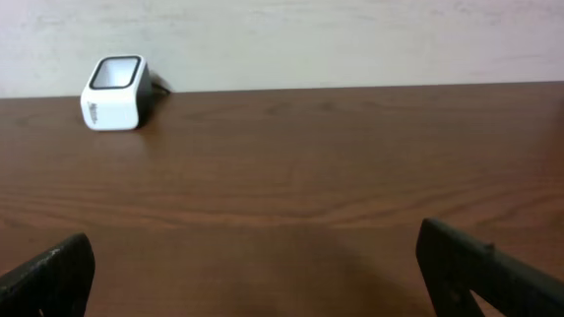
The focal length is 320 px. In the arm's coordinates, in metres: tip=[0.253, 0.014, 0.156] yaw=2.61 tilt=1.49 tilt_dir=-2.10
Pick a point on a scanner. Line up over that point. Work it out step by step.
Scanner: at (113, 93)
Where the gripper would land: below the image
Offset right in the image ~ -0.202 m
Offset up in the image ~ 0.380 m
Image right, in the arm's axes = (cos(yaw), sin(yaw)) = (cos(2.61), sin(2.61)) = (-0.862, 0.507)
Image up, in the arm's axes = (-sin(yaw), cos(yaw)) = (-0.507, -0.862)
Move = offset right * image right + offset up * image up = -0.202 * (-0.862, 0.507) + 0.380 * (-0.507, -0.862) = (-0.019, -0.430) m
Target = tip + move = (0.253, 0.014) + (-0.019, -0.430) = (0.234, -0.416) m
Distance to move = sqrt((-0.019)**2 + (-0.430)**2) = 0.430 m
Lined up already (within 0.02 m)? 0.430 >= 0.02, so no
